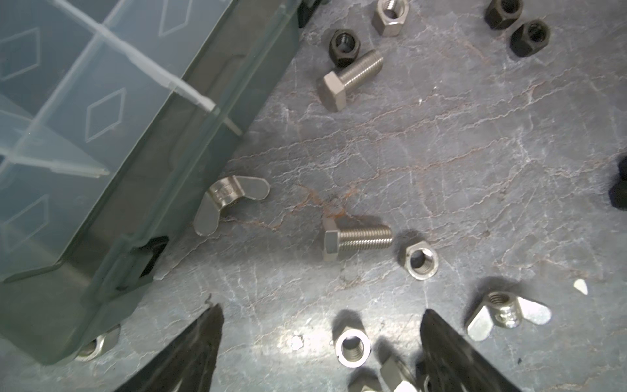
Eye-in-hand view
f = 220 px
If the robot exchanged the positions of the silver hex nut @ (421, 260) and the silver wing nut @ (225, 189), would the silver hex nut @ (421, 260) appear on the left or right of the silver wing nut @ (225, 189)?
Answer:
Left.
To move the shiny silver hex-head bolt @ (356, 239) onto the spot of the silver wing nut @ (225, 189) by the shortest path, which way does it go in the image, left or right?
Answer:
Left.
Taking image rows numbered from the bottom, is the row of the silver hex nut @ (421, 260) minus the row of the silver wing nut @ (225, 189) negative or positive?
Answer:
Negative.
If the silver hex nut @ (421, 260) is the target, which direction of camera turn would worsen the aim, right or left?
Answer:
Left.
